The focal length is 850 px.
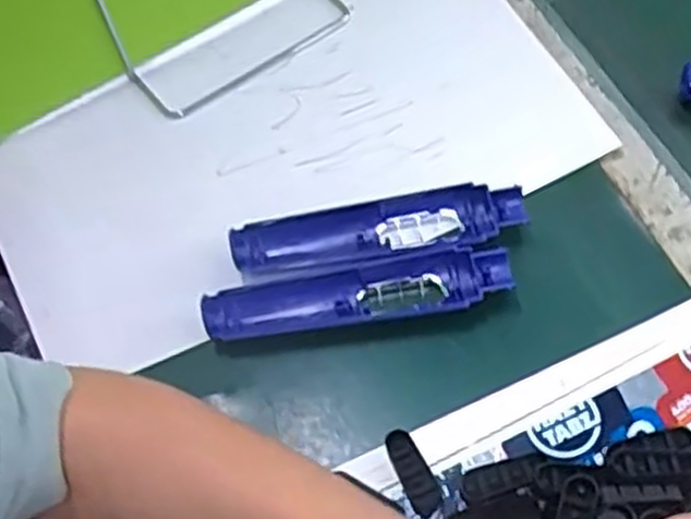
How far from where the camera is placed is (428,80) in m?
0.587

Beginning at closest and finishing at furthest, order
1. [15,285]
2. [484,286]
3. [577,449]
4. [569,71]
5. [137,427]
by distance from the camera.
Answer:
[137,427], [577,449], [484,286], [15,285], [569,71]

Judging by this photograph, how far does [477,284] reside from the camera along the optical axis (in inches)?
19.10

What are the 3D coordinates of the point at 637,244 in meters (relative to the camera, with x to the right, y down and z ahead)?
(0.177, -0.010, 0.503)

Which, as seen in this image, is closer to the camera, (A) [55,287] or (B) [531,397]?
(B) [531,397]

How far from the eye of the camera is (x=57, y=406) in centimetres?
36.6

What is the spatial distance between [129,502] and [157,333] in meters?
0.176

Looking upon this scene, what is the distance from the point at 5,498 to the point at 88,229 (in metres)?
0.237

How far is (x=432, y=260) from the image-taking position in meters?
0.499

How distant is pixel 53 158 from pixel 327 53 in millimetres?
190

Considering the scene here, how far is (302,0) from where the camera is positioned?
0.632 metres

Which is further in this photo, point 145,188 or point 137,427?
point 145,188

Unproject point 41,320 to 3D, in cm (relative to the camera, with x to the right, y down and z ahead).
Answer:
(-17.5, 3.7, 53.3)

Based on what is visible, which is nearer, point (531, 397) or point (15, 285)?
point (531, 397)

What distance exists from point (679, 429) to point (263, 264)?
254mm

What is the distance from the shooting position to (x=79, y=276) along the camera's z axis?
1.773ft

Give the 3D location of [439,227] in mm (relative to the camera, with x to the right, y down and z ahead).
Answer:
(58, -19, 523)

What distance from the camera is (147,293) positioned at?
535 mm

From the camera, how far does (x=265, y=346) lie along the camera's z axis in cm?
49.7

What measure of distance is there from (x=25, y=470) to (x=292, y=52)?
0.355m

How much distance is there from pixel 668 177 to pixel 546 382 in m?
0.171

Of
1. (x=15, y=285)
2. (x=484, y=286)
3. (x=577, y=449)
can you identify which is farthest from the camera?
(x=15, y=285)

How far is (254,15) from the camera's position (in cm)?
63.0
